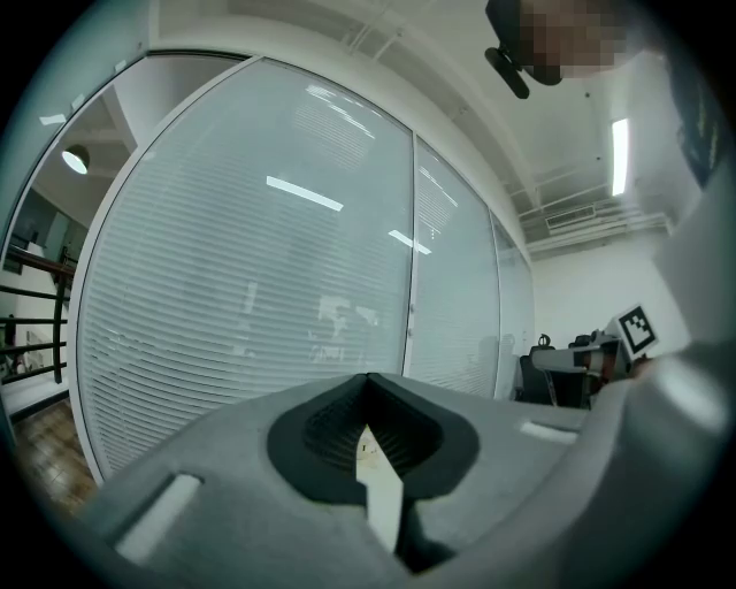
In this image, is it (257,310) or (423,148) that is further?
(423,148)

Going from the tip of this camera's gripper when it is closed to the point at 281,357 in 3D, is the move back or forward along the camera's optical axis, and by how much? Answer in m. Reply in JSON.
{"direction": "forward", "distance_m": 0.317}

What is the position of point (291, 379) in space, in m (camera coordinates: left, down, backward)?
(0.210, 0.246, -0.433)

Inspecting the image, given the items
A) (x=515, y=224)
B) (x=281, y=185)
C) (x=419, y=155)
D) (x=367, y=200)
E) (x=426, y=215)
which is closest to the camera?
(x=281, y=185)

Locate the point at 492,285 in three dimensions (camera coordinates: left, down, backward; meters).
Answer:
(-1.000, -0.043, -1.203)

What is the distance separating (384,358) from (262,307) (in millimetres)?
433

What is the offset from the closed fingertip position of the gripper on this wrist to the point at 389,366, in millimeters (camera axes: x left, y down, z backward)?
(-75, 224, -497)

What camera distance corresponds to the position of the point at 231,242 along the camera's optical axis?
38.5cm

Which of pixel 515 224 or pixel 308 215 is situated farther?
pixel 515 224

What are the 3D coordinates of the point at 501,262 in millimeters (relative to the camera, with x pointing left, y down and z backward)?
(-1315, -277, -1431)

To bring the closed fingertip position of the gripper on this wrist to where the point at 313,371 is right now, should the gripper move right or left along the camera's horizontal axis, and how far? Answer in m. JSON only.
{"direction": "left", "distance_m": 0.164}

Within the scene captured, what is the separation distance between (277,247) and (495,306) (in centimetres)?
148.3

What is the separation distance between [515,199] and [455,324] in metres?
3.029

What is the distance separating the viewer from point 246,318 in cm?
39.2

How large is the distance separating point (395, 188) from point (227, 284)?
0.764m

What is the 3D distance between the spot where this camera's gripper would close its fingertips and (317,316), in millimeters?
415

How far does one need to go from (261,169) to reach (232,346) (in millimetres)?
530

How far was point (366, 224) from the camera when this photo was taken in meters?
0.622

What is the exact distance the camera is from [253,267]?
0.413m

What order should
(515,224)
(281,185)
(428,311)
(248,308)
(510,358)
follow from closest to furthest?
(248,308) < (281,185) < (428,311) < (510,358) < (515,224)

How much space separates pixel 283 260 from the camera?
45.7cm

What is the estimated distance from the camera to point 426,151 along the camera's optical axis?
3.181ft

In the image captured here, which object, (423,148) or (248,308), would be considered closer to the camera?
(248,308)

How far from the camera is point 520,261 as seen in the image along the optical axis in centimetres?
198.2

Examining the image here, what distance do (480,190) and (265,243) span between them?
74.84 inches

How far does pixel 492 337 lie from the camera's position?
1.113 m

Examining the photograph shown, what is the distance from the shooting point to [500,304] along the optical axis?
4.165 feet
